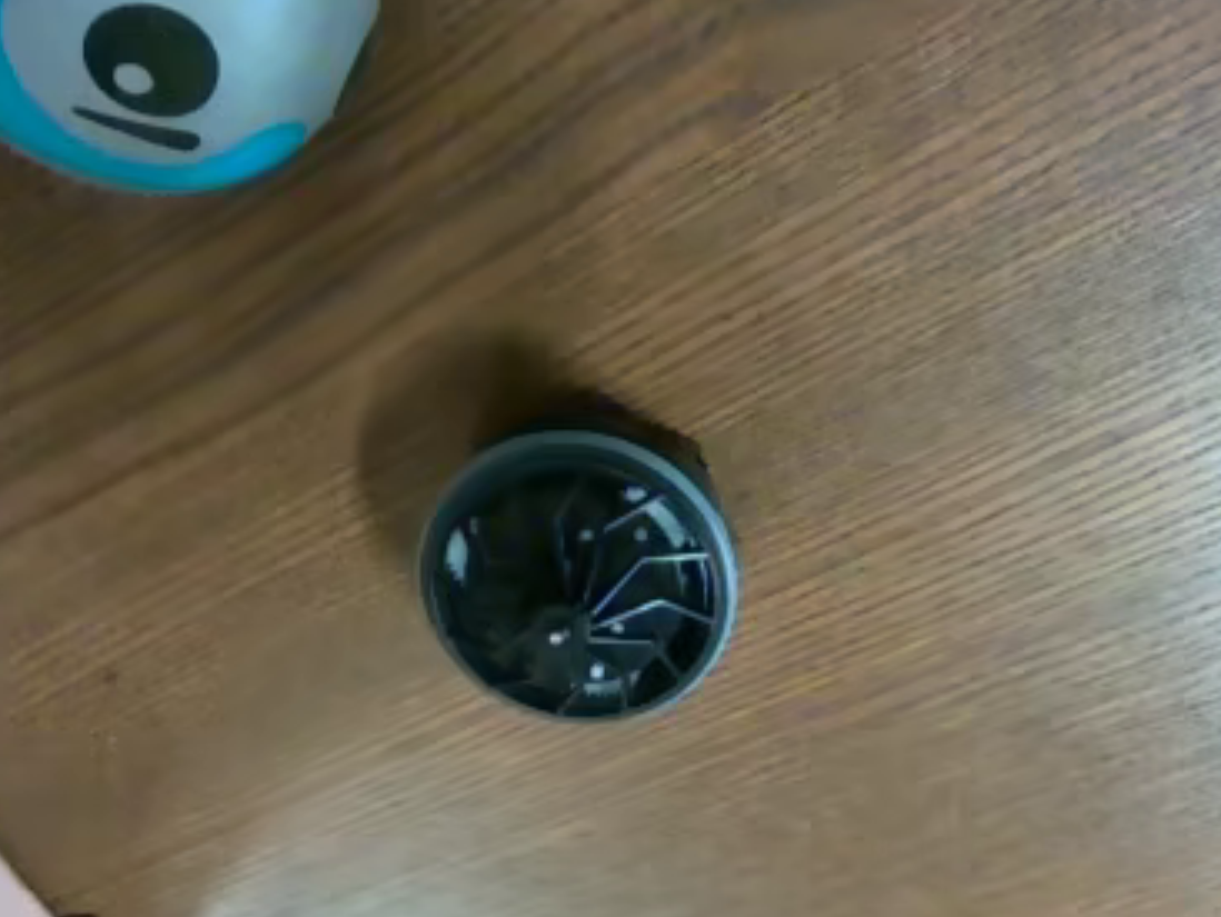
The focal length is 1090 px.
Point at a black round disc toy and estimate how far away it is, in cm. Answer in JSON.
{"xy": [578, 565], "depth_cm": 17.2}
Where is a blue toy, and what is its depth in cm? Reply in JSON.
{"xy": [158, 85], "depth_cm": 12.2}
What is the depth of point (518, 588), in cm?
17.5
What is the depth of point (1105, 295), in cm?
16.9
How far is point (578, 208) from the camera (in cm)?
17.3
